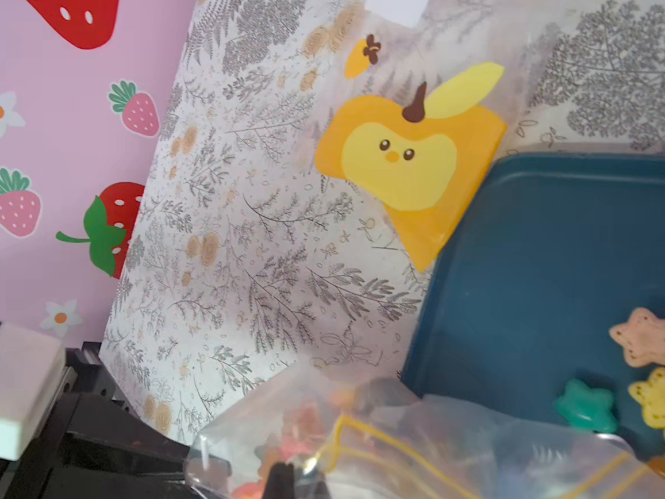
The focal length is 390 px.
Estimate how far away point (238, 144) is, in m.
0.465
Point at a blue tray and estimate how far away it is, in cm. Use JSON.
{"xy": [585, 237], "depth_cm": 20.2}
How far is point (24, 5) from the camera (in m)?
0.545
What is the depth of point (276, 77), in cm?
43.4
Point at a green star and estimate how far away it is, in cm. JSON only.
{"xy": [585, 405], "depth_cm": 18.1}
